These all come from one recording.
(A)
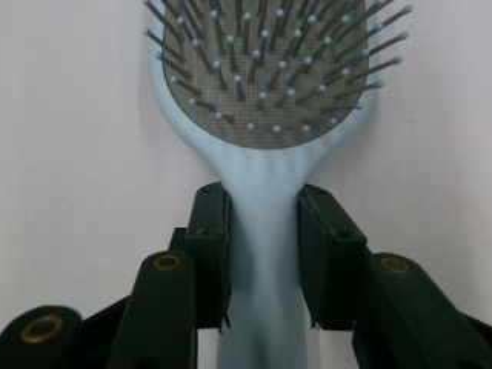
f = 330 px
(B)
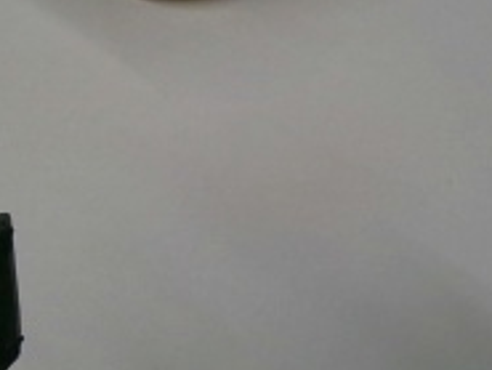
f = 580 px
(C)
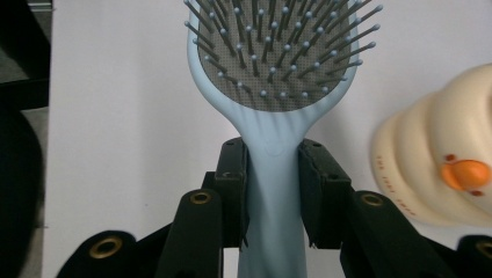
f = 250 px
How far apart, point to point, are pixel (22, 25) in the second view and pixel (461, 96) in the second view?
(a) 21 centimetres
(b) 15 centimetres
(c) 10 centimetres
a
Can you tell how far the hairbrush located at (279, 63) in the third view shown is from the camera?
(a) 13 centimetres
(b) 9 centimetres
b
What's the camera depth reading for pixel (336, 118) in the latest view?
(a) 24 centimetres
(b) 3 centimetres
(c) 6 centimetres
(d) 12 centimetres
a
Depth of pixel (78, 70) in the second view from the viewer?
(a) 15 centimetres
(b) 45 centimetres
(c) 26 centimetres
c
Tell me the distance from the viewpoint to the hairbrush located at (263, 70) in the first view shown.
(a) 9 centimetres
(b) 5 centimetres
a
